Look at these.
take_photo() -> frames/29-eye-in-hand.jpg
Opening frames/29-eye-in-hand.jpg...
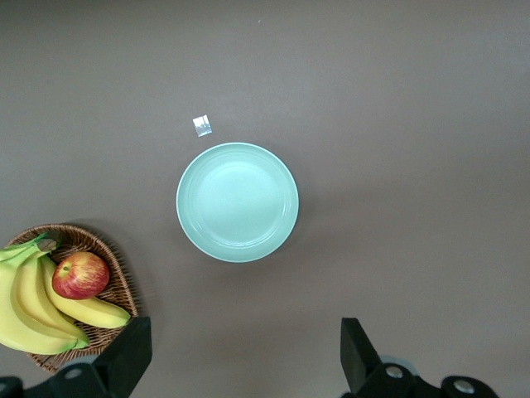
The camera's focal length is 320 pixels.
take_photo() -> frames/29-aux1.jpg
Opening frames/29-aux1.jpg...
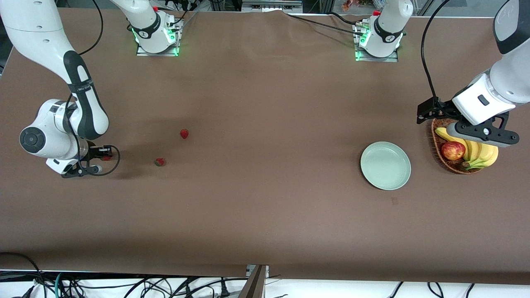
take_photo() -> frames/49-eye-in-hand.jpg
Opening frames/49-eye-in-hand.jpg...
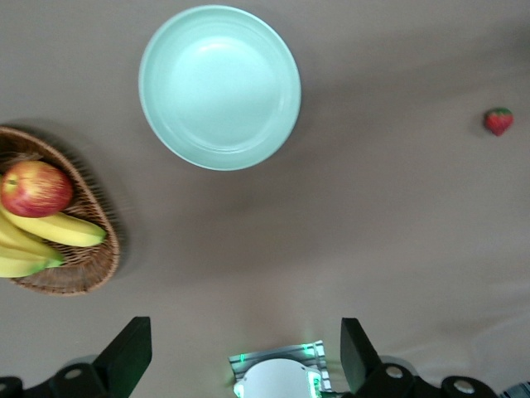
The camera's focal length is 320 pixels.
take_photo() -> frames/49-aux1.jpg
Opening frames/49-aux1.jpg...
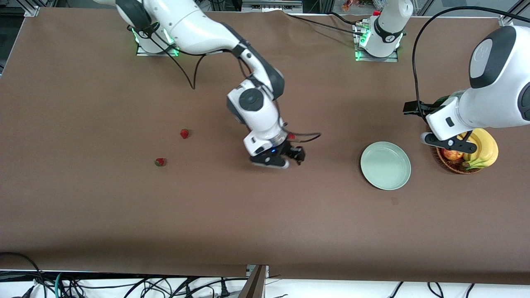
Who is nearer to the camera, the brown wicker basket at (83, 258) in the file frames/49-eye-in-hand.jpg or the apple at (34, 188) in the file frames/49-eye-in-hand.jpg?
The apple is the nearer one.
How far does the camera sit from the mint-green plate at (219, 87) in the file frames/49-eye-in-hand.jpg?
I'd say 41.6 cm.
